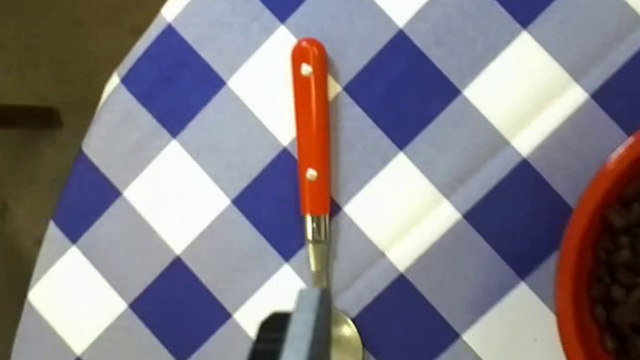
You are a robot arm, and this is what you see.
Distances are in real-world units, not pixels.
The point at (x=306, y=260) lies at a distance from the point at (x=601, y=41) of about eighteen centimetres.
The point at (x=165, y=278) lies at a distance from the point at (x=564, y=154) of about twenty-one centimetres.
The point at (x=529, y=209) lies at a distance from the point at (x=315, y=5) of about fourteen centimetres.
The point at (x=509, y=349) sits thirty-four centimetres from the camera.
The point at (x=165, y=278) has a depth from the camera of thirty-nine centimetres.
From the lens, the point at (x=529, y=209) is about thirty-four centimetres away.
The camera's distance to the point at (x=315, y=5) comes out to thirty-six centimetres.
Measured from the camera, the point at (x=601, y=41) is thirty-three centimetres away.
